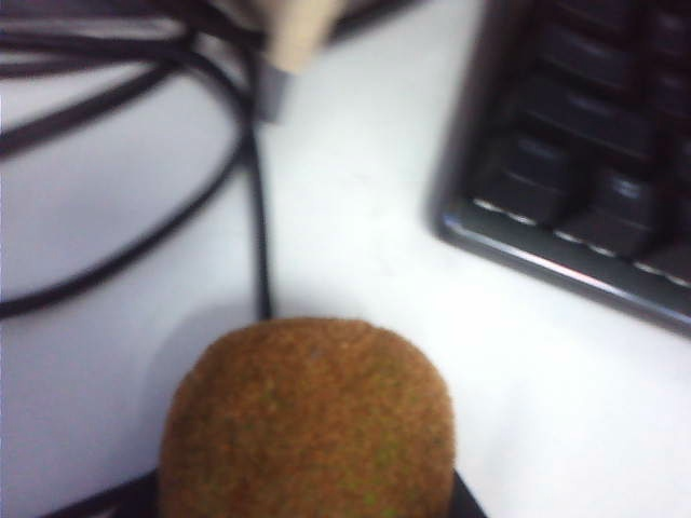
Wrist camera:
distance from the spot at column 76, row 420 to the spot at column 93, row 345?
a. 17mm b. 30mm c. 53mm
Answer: a.
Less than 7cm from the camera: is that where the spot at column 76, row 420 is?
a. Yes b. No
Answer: b.
